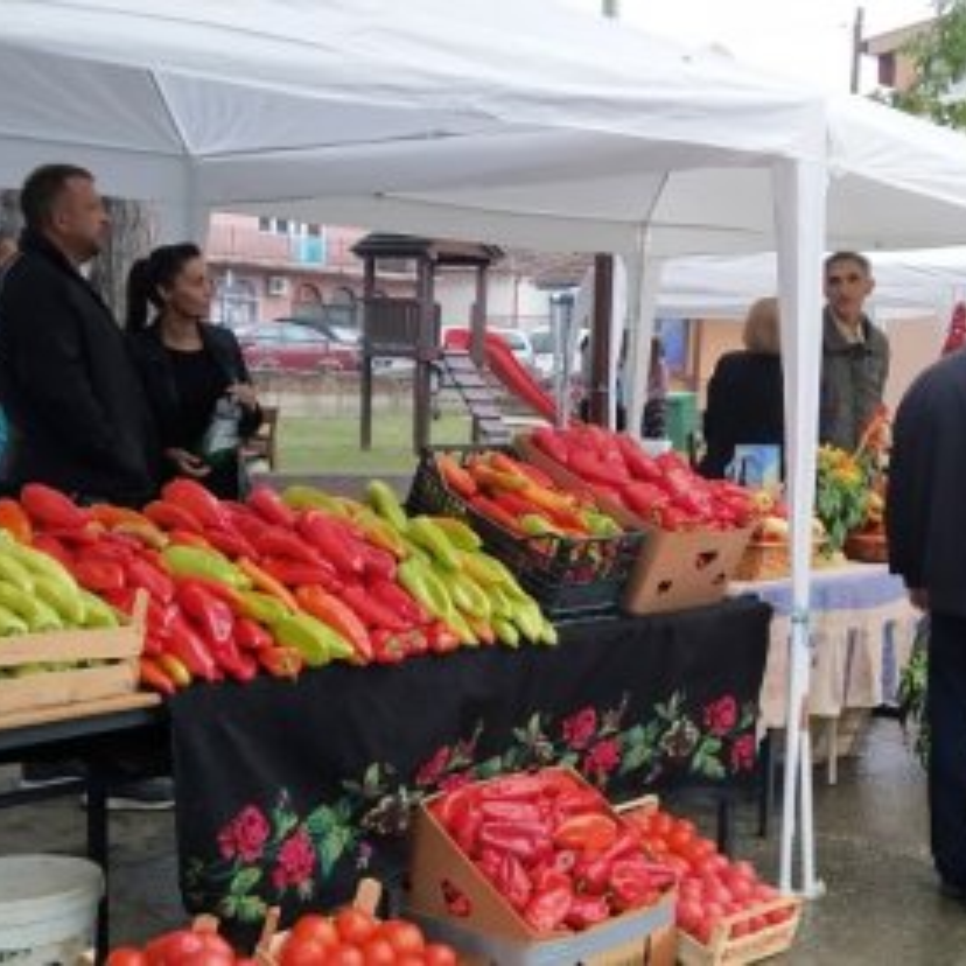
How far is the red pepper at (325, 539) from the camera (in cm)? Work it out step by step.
Edges: (300, 515), (363, 571)
Actual size ≈ 20.8 cm
Apparent size = √((363 − 300)² + (571 − 515)²) = 84 px
Focal length ≈ 1470 px
Depth = focal length × actual size / apparent size = 1470 × 20.8 / 84 = 364.0 cm
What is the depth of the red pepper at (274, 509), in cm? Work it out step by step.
Edges: (250, 492), (292, 523)
Actual size ≈ 13.5 cm
Apparent size = √((292 − 250)² + (523 − 492)²) = 52 px
Depth = focal length × actual size / apparent size = 1470 × 13.5 / 52 = 381.6 cm
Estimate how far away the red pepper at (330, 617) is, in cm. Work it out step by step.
Edges: (297, 586), (373, 654)
Actual size ≈ 23.6 cm
Apparent size = √((373 − 297)² + (654 − 586)²) = 102 px
Depth = focal length × actual size / apparent size = 1470 × 23.6 / 102 = 340.1 cm
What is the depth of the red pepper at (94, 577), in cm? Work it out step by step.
Edges: (73, 575), (125, 575)
Actual size ≈ 11.5 cm
Apparent size = 125 − 73 = 52 px
Depth = focal length × actual size / apparent size = 1470 × 11.5 / 52 = 325.1 cm
